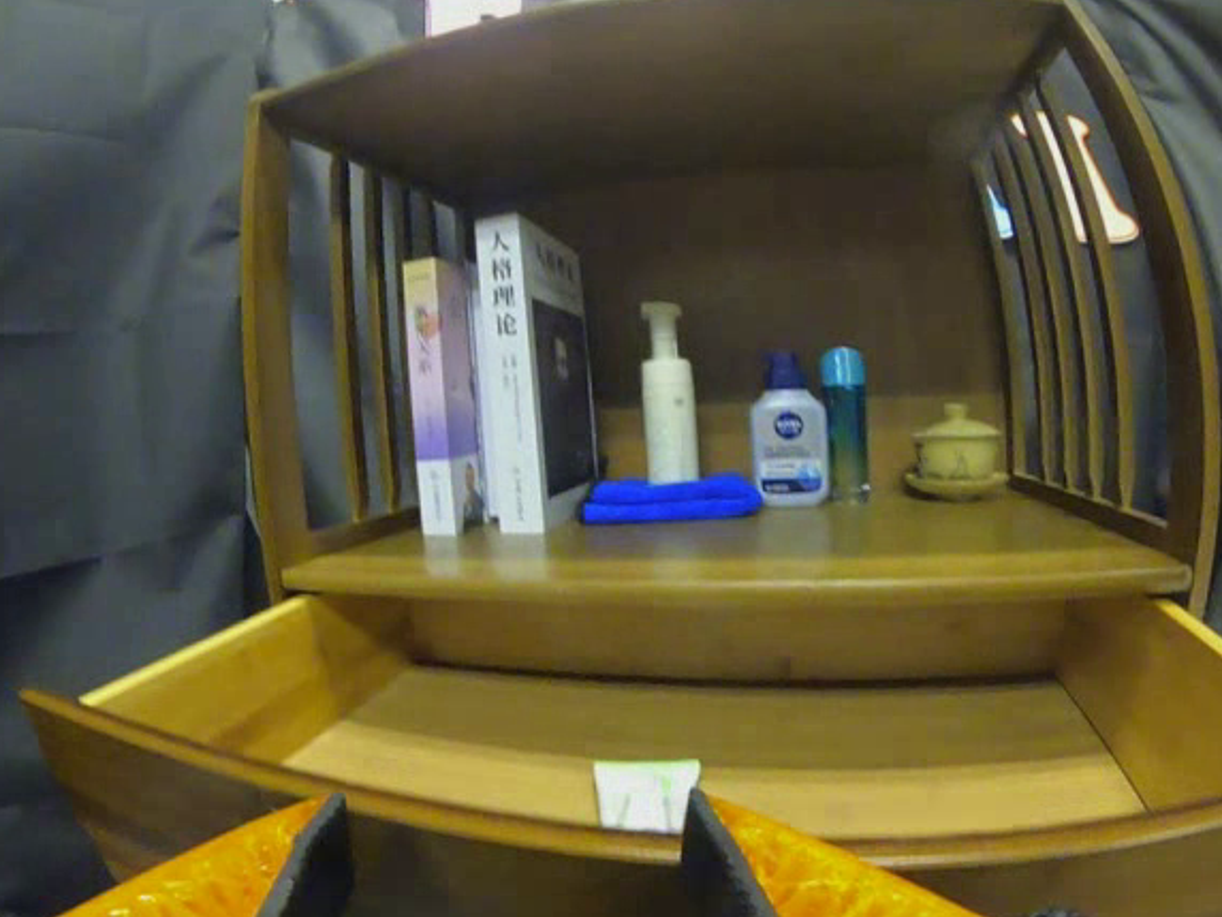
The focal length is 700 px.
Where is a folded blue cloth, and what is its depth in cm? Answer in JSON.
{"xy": [669, 499], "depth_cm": 51.8}
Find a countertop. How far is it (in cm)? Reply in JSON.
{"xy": [859, 554], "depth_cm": 35.3}
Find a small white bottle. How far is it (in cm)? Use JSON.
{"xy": [791, 434], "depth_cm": 51.8}
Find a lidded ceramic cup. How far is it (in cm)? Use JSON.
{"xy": [956, 454], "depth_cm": 47.6}
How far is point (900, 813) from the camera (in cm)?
27.7
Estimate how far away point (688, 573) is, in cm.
35.3
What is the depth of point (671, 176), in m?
0.60
